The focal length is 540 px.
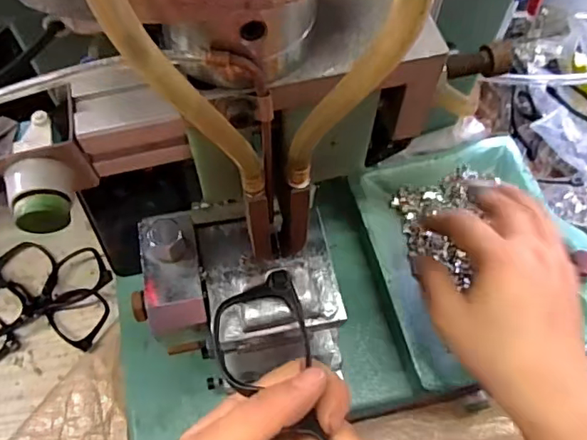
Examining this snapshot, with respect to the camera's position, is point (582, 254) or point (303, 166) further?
point (582, 254)

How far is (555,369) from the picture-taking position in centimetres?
29.0

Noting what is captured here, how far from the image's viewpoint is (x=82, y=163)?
18.9 cm

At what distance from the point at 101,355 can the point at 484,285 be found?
301mm

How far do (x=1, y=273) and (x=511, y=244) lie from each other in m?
0.423

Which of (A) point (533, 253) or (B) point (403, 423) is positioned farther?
(B) point (403, 423)

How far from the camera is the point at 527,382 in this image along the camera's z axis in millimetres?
293

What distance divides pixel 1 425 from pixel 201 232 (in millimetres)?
265

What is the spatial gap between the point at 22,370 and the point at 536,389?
0.388m

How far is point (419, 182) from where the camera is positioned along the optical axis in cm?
45.9

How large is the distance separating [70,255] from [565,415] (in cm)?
40.4

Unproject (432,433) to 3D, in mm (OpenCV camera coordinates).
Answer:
(106, 164, 418)

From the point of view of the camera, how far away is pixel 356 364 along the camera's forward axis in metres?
0.414

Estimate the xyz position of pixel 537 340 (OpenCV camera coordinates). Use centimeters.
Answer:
(13.0, 6.5, 29.5)

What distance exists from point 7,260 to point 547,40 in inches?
22.98

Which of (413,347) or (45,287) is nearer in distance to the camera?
(413,347)

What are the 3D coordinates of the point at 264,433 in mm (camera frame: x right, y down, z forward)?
(-12, 89, 223)

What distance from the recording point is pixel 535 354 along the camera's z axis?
294 millimetres

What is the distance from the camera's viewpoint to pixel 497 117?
57.1 cm

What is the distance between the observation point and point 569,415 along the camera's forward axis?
28.2 cm

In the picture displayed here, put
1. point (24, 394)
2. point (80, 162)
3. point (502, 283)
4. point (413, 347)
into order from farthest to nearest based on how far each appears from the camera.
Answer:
point (24, 394) > point (413, 347) > point (502, 283) > point (80, 162)

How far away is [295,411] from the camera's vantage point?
0.230 m

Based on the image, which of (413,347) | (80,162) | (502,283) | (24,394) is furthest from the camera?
(24,394)
